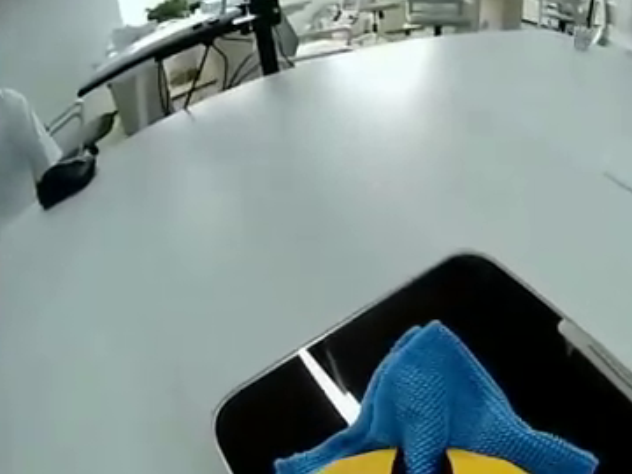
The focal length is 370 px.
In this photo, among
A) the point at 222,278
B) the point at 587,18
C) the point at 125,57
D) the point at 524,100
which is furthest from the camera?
the point at 587,18

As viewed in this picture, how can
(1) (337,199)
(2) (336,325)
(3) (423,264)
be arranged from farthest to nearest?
(1) (337,199) → (3) (423,264) → (2) (336,325)

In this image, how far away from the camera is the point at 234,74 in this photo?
90.1 centimetres

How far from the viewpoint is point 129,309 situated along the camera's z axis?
221 millimetres

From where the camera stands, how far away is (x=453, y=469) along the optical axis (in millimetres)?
82

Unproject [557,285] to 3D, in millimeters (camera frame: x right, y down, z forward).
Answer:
(128, 24, 167)

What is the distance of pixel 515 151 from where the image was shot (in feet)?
0.882

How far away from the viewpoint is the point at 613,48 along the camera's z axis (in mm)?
1300

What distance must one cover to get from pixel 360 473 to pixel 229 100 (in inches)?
19.57

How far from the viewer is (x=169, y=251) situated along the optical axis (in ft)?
0.836

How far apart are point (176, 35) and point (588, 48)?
79.4 cm

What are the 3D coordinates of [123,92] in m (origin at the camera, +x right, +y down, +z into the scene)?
(-1.223, -0.904, 1.948)

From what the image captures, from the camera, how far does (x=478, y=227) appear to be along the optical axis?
0.690 feet

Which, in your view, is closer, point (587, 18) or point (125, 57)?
point (125, 57)

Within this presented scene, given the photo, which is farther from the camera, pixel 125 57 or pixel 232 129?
pixel 125 57

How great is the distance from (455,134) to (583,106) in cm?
19.9

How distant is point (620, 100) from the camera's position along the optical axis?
34.6 centimetres

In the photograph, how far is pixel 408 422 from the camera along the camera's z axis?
0.106 meters

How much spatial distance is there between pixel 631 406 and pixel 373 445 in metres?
0.116

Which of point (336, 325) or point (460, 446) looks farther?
point (336, 325)

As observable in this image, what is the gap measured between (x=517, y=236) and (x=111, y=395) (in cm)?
25.7

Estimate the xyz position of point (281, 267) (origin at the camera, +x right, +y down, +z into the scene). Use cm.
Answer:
(-2.0, 1.8, 21.8)

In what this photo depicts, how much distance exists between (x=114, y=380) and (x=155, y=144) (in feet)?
1.079
